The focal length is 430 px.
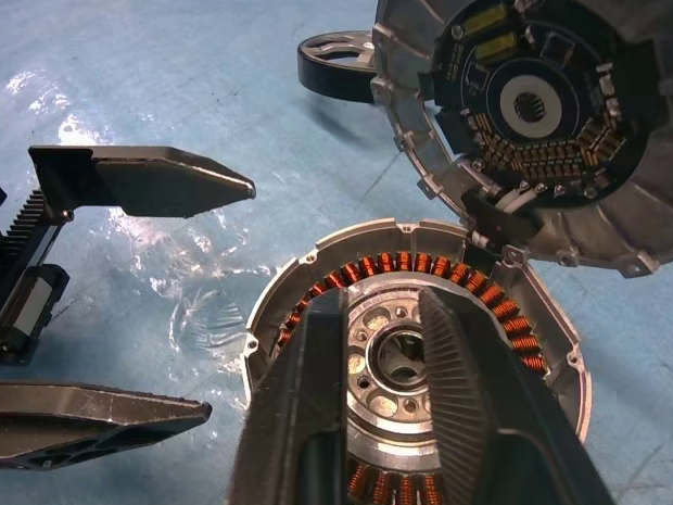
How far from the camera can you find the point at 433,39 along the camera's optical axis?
112 mm

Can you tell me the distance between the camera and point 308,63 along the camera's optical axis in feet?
0.703

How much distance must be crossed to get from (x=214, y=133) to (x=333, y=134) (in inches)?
2.76

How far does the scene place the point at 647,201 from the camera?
0.310ft

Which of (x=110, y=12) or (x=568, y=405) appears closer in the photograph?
(x=568, y=405)

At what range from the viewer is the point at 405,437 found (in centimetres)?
11.5

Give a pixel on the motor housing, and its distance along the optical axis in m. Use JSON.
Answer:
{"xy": [389, 405], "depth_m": 0.121}

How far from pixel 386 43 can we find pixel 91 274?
0.536 feet

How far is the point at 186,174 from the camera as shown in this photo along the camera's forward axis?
0.481 feet

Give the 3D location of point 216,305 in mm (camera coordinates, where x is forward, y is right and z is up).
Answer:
(180, -50, -22)

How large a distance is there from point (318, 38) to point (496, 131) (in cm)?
15.1

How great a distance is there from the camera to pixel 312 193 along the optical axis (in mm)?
210

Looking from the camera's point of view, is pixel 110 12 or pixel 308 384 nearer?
pixel 308 384

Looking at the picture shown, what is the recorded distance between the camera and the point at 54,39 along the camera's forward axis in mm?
338

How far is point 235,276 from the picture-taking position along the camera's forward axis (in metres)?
0.187

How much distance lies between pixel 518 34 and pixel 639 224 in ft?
0.170

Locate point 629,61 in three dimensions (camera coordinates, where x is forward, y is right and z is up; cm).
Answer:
(8.3, 5.7, 3.7)

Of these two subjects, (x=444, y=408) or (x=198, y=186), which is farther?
(x=198, y=186)
